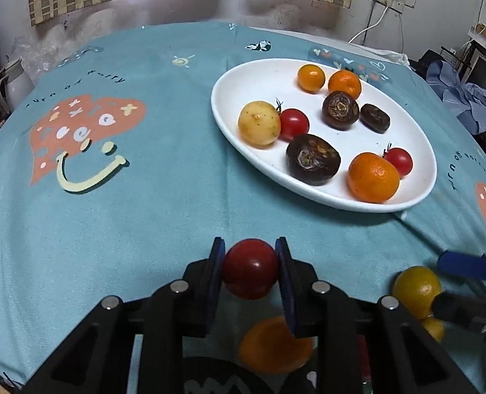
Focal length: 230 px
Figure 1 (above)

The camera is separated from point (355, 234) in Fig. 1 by 16.6 cm.
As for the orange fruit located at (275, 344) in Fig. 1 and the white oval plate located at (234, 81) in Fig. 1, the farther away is the white oval plate.
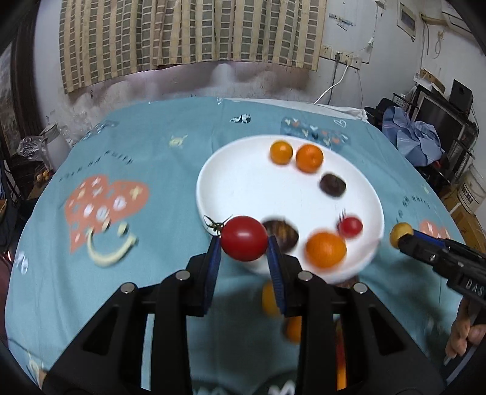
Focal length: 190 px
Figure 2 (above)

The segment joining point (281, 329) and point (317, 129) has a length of 36.0 cm.
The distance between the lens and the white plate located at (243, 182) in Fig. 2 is 27.1 cm.
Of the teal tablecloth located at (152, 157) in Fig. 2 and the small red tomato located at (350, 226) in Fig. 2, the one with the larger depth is the teal tablecloth.
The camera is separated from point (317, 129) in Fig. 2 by 35.4 cm.
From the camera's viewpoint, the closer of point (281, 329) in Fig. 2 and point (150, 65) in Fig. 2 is point (281, 329) in Fig. 2.
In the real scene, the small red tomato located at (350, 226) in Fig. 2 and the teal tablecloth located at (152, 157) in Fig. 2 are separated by 31.5 cm, point to point.
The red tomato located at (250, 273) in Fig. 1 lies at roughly 10.1 cm from the camera.
